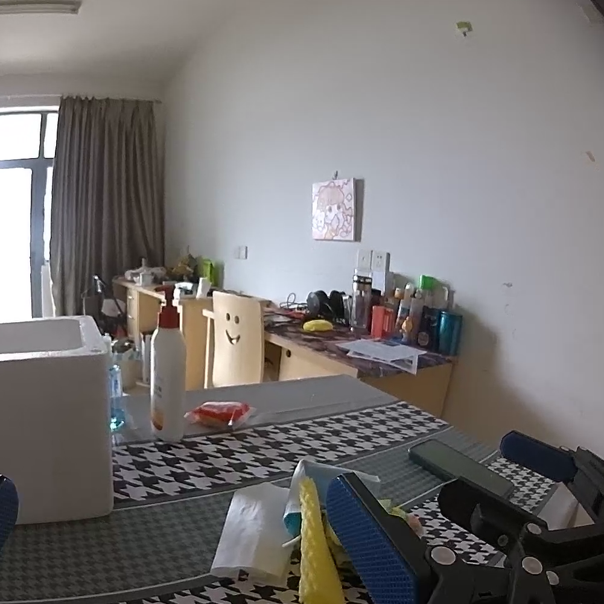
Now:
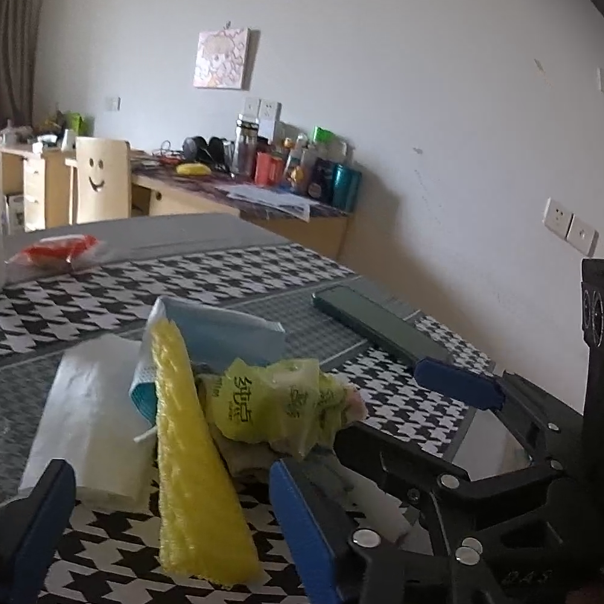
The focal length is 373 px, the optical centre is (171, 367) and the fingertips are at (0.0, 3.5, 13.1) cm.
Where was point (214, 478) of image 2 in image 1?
[329, 564]
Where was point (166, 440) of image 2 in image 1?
[306, 539]
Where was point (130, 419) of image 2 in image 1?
[280, 535]
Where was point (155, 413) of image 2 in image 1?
[299, 527]
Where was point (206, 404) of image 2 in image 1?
[325, 526]
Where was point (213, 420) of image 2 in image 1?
[329, 535]
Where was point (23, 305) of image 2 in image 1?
[198, 454]
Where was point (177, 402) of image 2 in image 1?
[312, 522]
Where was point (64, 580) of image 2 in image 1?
out of view
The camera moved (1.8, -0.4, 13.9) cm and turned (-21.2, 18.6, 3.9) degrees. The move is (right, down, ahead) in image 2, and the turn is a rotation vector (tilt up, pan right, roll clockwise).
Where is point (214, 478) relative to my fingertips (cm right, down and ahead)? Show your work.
In image 1: (329, 564)
Lens distortion: too large to triangulate
Depth ≈ 12.2 cm
Right of the camera = (x - centre x) * depth / focal length = (214 - 171) * 12.2 / 373 = 1.4 cm
Down from the camera = (y - centre y) * depth / focal length = (478 - 367) * 12.2 / 373 = 3.6 cm
From the fingertips = (right, down, depth) - fingertips = (1.4, 3.6, 12.2) - (0.0, 3.5, 13.1) = (1.4, 0.1, -0.9) cm
Between the fingers? yes
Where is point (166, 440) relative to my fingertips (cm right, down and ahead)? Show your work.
In image 1: (306, 539)
Lens distortion: too large to triangulate
Depth ≈ 12.5 cm
Right of the camera = (x - centre x) * depth / focal length = (166 - 171) * 12.5 / 373 = -0.2 cm
Down from the camera = (y - centre y) * depth / focal length = (440 - 367) * 12.5 / 373 = 2.4 cm
From the fingertips = (right, down, depth) - fingertips = (-0.2, 2.4, 12.5) - (0.0, 3.5, 13.1) = (-0.2, -1.1, -0.6) cm
Between the fingers? maybe
